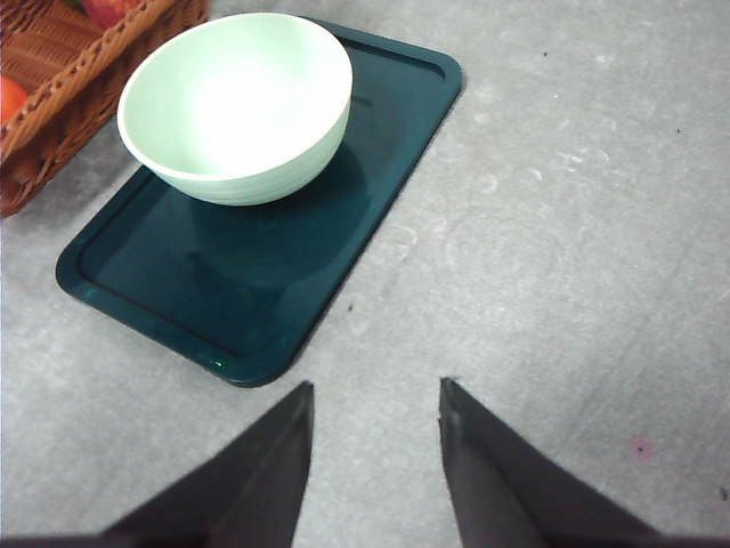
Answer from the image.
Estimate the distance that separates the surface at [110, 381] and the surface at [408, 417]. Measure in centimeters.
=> About 16.2 cm, straight-line.
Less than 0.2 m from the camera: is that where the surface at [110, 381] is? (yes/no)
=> No.
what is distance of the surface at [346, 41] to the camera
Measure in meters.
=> Around 0.394 m.
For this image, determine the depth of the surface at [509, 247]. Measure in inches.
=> The camera is 11.8 in from the surface at [509, 247].
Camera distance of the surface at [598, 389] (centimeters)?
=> Estimated at 25.7 cm.
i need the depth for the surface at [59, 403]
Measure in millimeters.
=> 276 mm or so.
